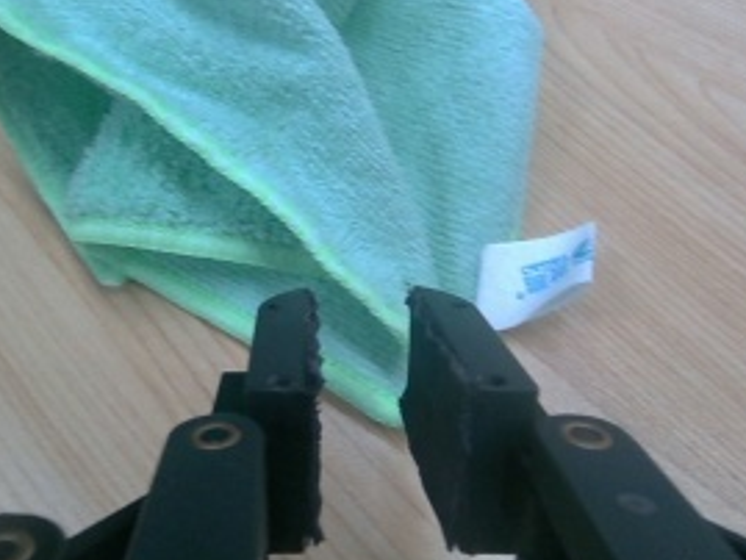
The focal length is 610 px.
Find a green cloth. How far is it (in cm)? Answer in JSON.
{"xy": [267, 120], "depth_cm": 13.6}
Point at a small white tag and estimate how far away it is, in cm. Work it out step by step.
Location: (536, 270)
Edge pixels: (477, 291), (591, 266)
Apparent size = √((591 − 477)² + (291 − 266)²) = 117 px
True size ≈ 2.6 cm
Distance from the camera = focal length × true size ÷ apparent size = 610 × 2.6 ÷ 117 = 13.6 cm
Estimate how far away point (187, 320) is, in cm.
16.5
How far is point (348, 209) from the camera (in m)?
0.138
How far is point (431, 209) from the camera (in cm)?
15.9
